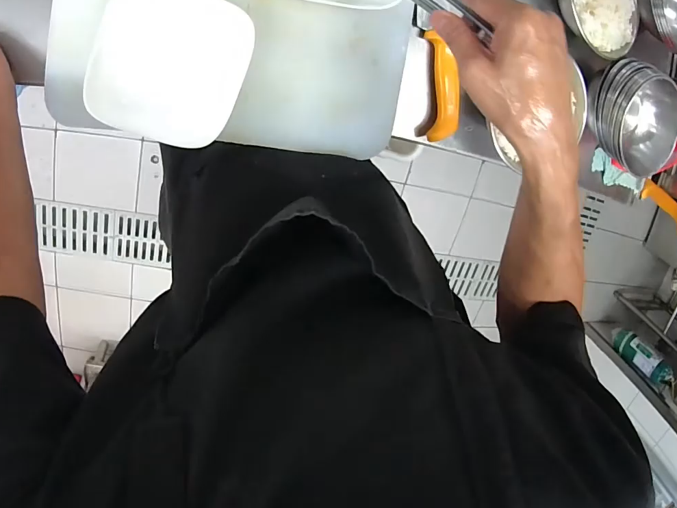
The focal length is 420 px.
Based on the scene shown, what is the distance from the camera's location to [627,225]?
2059 mm

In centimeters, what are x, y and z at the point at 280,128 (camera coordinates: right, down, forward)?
(-5.9, -13.1, 42.3)

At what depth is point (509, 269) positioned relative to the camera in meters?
0.35

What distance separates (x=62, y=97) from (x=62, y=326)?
1419mm

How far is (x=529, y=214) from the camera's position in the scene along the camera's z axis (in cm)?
29.6

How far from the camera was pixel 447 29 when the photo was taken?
10.12 inches

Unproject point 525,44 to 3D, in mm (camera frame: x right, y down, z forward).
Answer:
(120, -123, 216)

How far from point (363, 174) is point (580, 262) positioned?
0.25 meters

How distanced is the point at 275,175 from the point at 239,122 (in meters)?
0.07

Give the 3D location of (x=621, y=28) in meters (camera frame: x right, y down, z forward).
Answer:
(0.414, -0.295, 0.426)

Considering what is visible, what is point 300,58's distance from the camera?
402 mm

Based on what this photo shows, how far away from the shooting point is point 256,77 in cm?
40.1

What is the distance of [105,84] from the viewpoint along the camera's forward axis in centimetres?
33.1

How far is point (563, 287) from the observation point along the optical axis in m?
0.32

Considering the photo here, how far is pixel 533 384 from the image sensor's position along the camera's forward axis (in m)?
0.24
